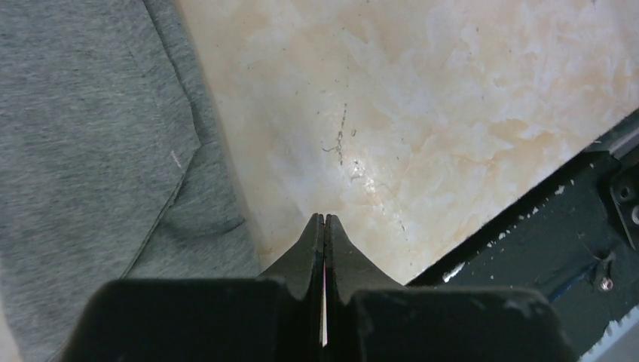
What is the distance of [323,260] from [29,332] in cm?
13.2

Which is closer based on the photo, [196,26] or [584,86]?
[196,26]

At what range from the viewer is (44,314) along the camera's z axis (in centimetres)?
13.3

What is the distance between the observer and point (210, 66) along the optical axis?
0.506 ft

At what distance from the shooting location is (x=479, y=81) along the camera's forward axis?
0.639ft

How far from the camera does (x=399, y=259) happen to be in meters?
0.191

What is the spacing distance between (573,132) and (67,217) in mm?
292

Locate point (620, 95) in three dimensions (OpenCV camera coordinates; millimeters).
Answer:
(208, -60, 227)

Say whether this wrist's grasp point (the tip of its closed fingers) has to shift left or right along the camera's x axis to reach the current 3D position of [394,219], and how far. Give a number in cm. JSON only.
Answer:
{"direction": "right", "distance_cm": 4.0}

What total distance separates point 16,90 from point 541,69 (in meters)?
0.275

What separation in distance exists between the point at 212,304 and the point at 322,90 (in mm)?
150

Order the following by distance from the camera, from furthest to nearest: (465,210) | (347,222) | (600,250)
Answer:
1. (600,250)
2. (465,210)
3. (347,222)

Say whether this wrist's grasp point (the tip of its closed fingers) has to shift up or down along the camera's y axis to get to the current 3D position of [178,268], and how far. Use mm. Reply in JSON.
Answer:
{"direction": "down", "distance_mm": 21}

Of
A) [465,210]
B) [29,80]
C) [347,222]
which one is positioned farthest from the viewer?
[465,210]

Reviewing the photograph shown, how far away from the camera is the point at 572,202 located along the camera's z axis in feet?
0.720

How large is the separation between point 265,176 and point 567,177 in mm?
202

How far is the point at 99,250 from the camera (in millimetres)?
139

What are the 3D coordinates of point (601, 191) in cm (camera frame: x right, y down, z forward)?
(19.3, 0.8, 22.4)

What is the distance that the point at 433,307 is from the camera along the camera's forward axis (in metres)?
0.032

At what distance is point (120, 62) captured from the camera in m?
0.137

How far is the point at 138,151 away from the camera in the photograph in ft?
0.462

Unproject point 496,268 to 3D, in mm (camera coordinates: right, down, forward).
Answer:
(110, 56, 207)

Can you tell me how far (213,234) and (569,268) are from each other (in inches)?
9.22

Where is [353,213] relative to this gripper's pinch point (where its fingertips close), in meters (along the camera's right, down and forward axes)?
(0.016, -0.002, 0.031)

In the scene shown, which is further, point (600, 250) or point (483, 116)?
point (600, 250)

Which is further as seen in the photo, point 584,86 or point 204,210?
point 584,86

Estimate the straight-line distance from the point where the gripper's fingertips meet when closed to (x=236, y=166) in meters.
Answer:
0.053
